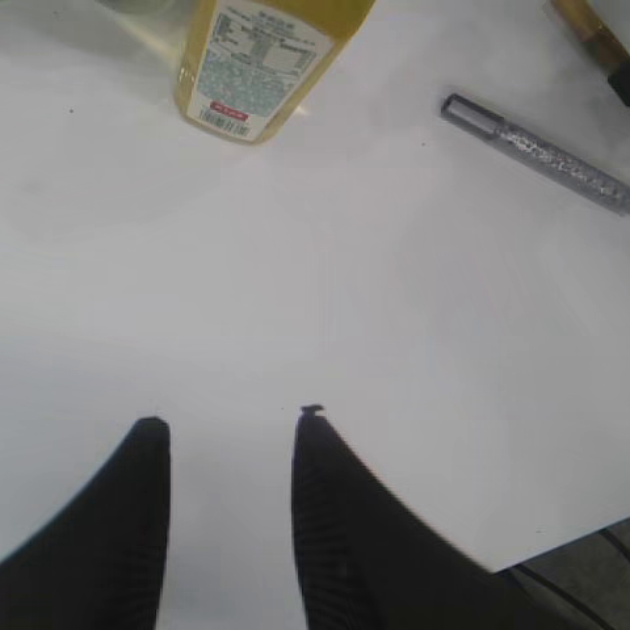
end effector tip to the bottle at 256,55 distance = 17.3 cm
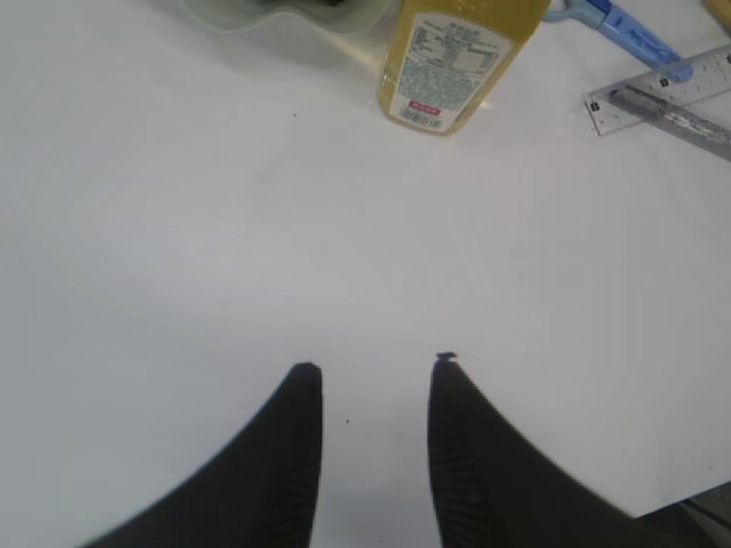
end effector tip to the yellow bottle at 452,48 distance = 17.9 cm
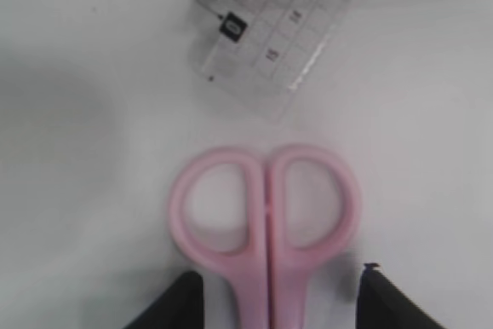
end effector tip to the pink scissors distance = 0.9 cm
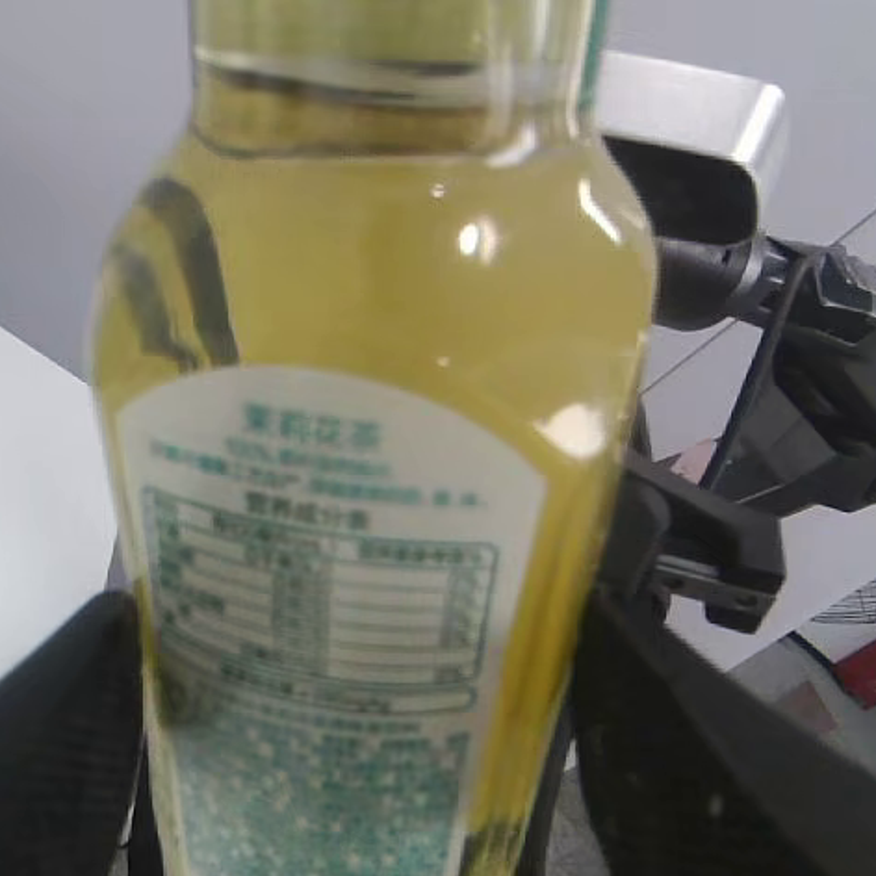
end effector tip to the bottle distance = 5.9 cm
